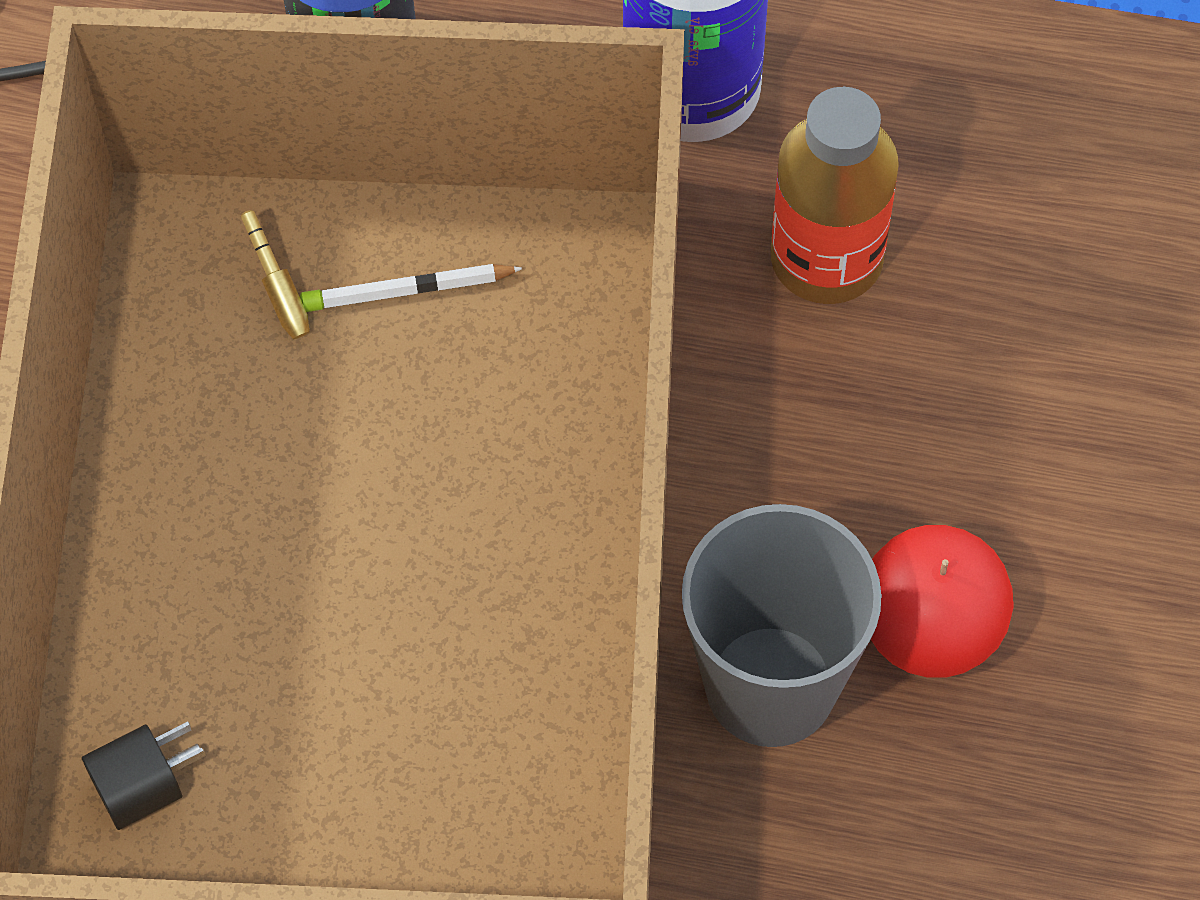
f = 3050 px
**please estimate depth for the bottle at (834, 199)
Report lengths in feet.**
4

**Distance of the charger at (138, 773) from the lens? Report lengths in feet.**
4

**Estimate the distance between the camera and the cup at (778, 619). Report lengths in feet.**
4

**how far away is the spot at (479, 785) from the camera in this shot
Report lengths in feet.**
4

